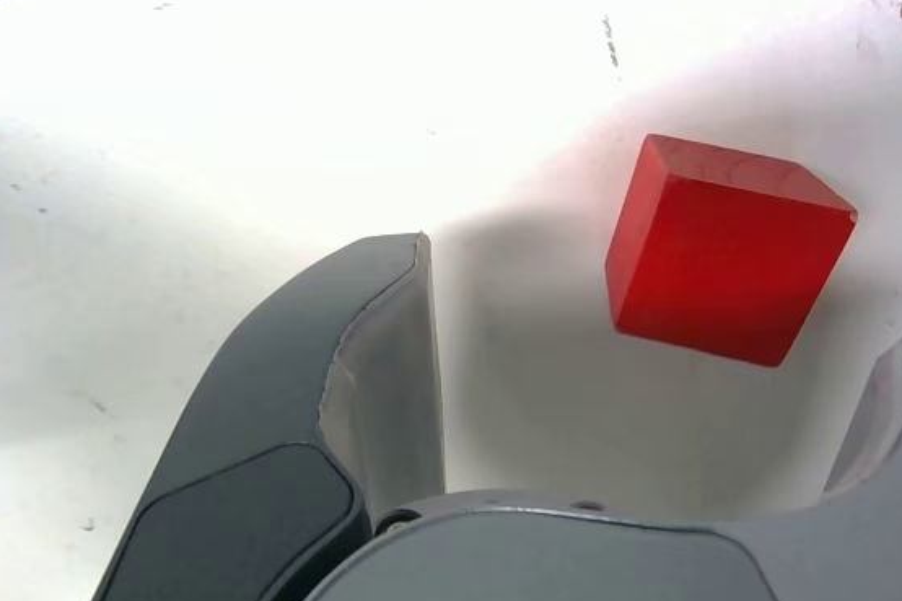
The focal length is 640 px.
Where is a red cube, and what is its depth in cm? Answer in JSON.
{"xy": [725, 250], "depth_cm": 13.9}
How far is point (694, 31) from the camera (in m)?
0.156
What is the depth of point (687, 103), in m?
0.163
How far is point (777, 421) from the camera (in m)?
0.199
